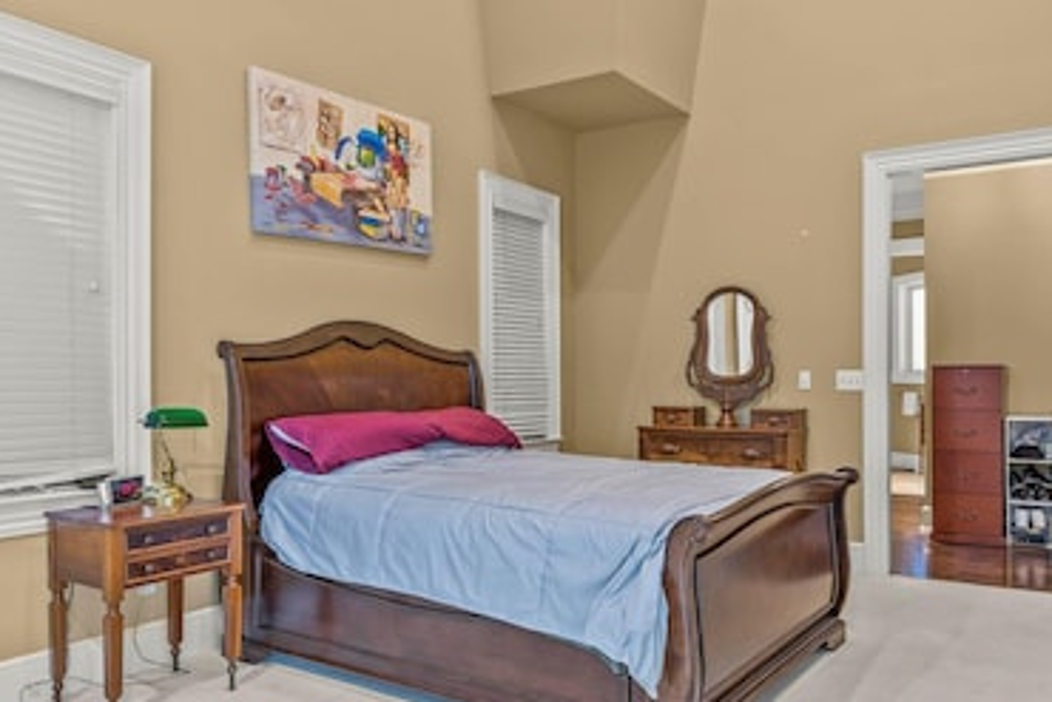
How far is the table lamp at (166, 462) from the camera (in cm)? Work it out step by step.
Edge pixels: (175, 405), (175, 506)
Real size ~ 36.2 cm
Size in pixels = 506 - 405 = 101 px
Focal length ~ 900 px
Depth = focal length * real size / size in pixels = 900 * 36.2 / 101 = 322.6 cm
